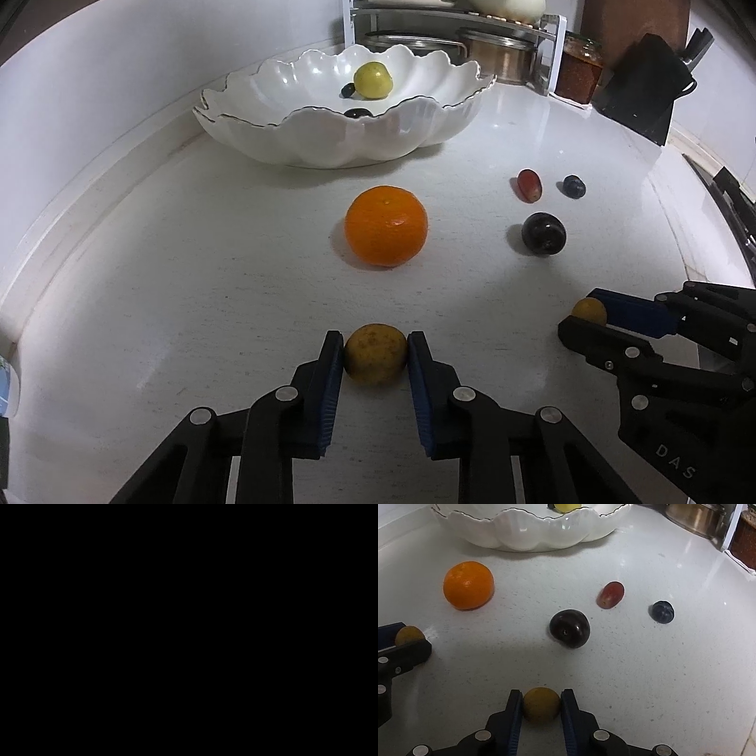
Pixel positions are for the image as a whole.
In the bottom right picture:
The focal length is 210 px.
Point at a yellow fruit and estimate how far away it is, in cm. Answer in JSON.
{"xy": [541, 706], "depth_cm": 11.0}
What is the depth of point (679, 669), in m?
0.139
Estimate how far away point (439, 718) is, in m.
0.119
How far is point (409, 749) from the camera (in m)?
0.104
